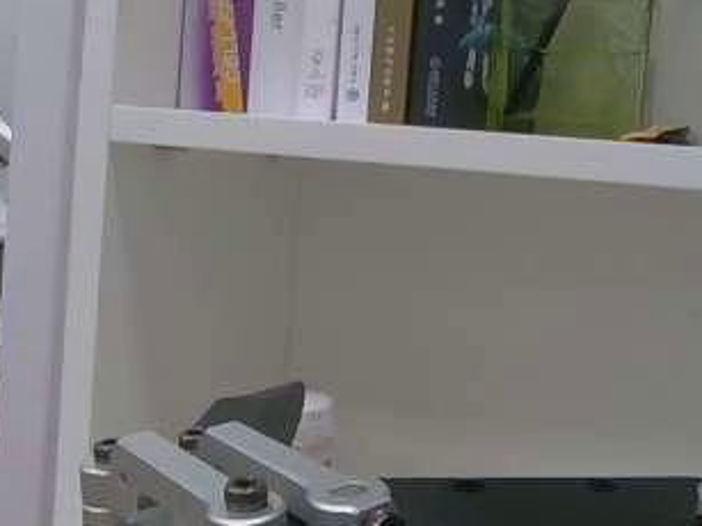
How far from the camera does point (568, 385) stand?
2.022ft

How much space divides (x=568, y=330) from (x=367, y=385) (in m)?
0.154

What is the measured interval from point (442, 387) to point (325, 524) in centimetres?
52.7

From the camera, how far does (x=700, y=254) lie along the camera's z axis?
578mm

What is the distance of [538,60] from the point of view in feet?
1.603

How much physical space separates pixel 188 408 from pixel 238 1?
242 mm

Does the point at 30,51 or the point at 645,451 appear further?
the point at 30,51

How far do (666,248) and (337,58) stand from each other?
26.9 cm

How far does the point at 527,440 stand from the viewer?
2.066 feet

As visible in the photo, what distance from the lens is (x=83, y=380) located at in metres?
0.468

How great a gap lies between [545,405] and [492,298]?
83 millimetres

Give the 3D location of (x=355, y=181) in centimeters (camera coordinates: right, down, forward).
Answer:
(0.4, -6.0, 65.6)

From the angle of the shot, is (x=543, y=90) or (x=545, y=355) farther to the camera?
(x=545, y=355)

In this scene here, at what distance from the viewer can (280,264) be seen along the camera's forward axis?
0.656 metres

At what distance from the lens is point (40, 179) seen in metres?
0.749

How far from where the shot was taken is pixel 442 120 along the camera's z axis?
1.462 ft

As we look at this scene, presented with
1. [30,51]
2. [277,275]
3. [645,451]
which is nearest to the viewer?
[645,451]

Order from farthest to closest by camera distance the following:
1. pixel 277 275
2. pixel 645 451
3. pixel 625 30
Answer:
pixel 277 275, pixel 645 451, pixel 625 30

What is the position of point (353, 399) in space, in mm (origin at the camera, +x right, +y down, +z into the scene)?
(3, 99, 673)

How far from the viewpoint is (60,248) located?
754mm

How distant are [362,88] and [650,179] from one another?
0.531 feet

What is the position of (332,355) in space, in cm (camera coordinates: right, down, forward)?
(-1.2, 6.7, 67.5)

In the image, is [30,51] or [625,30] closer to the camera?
[625,30]
